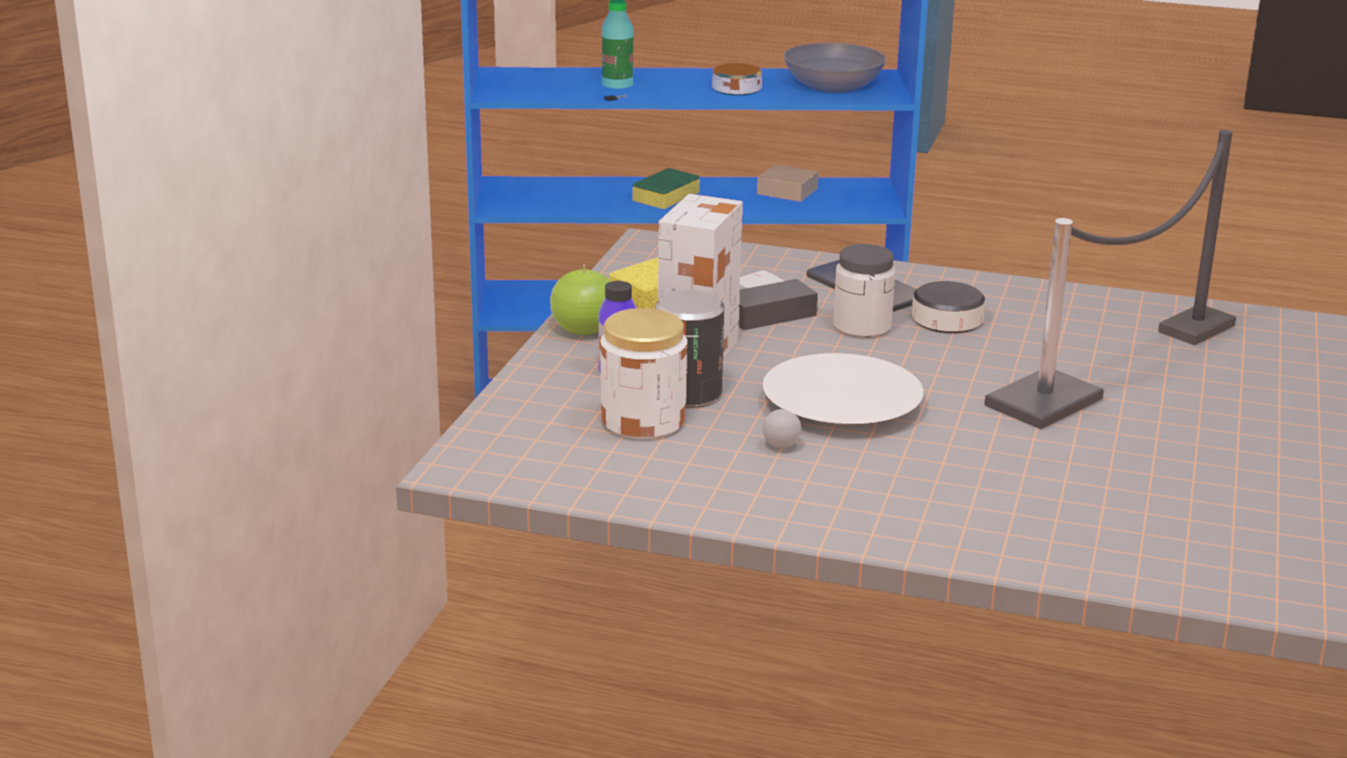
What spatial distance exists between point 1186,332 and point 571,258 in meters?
2.132

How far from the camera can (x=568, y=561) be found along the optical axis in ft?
9.755

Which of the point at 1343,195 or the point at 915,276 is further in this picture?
the point at 1343,195

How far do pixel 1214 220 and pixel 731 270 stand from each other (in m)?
0.564

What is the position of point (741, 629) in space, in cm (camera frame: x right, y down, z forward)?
(10.2, 37.7, 280.3)

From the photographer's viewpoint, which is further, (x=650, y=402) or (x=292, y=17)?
(x=292, y=17)

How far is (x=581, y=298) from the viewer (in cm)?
213.5

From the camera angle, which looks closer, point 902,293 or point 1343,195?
point 902,293

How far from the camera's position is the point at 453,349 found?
12.105ft

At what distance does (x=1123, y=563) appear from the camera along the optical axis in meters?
1.734

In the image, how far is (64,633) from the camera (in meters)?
2.768

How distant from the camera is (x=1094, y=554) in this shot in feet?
5.732

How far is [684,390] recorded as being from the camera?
1.950 metres

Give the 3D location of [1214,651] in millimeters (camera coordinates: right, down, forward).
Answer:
(803, 405, 2768)

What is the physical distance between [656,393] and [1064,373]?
0.476 meters

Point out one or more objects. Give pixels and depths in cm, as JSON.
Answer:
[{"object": "can", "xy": [948, 307], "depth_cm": 218.3}, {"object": "jar", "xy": [864, 290], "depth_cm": 215.1}]

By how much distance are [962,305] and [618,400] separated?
48.5 centimetres

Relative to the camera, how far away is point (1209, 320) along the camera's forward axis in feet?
7.237
